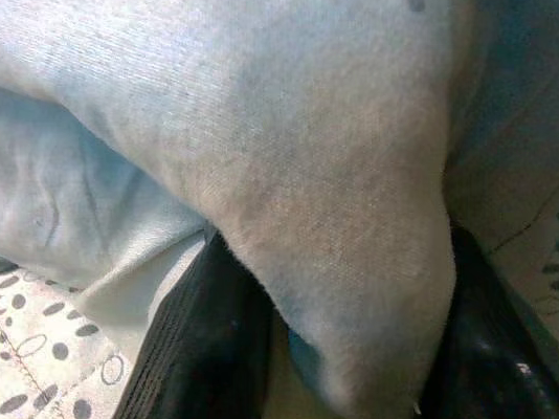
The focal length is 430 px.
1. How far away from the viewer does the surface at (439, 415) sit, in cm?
Looks like 6.3 cm.
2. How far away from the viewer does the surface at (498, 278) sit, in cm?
Looks like 6.3 cm.
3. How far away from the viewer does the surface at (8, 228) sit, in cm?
Looks like 12.7 cm.
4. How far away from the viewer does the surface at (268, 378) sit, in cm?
Looks like 6.8 cm.
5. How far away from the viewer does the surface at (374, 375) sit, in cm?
Looks like 6.2 cm.
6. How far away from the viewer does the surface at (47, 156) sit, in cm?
Looks like 10.4 cm.
